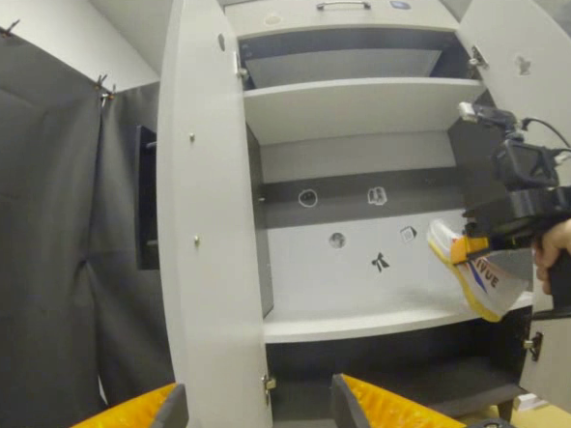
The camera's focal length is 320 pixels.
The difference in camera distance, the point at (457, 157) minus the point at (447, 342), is 4 inches.
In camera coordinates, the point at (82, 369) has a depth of 23 inches.
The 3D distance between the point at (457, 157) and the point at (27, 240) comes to 43 inches.
